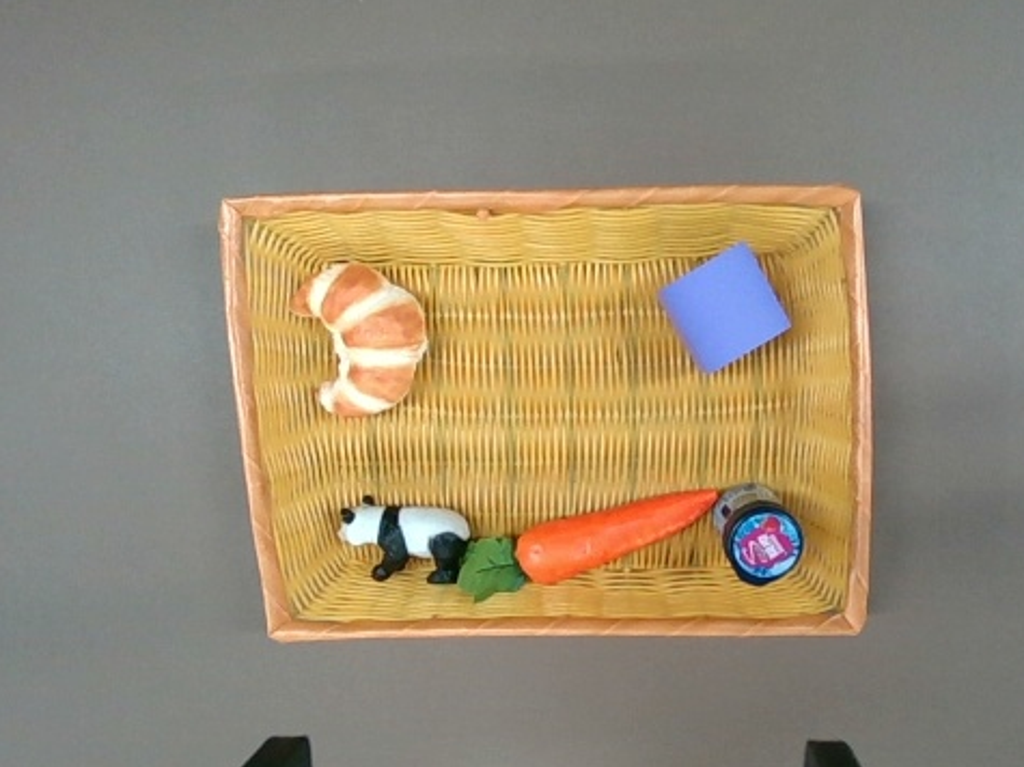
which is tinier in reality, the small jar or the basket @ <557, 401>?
small jar
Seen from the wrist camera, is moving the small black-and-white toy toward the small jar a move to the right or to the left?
right
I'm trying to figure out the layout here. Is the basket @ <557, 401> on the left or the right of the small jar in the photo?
left
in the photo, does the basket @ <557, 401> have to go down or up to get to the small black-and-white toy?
down
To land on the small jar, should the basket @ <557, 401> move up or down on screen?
down
